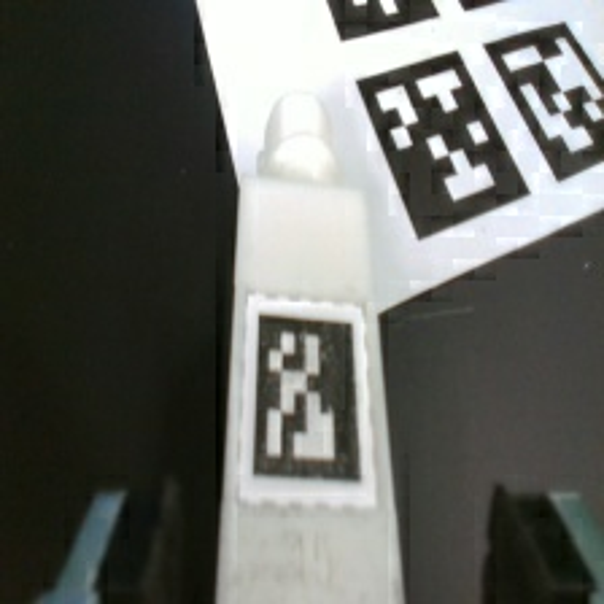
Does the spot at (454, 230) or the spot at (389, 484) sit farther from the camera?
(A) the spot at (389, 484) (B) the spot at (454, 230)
B

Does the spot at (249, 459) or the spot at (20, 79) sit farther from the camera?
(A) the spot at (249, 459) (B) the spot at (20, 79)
B

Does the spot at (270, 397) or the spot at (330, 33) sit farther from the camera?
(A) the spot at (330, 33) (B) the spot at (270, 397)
A

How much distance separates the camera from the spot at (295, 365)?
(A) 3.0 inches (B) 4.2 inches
A

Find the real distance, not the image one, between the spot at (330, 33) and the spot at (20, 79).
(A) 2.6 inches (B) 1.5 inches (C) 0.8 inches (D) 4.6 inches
D

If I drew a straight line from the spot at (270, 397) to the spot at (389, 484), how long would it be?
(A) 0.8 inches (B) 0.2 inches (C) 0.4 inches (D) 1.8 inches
A

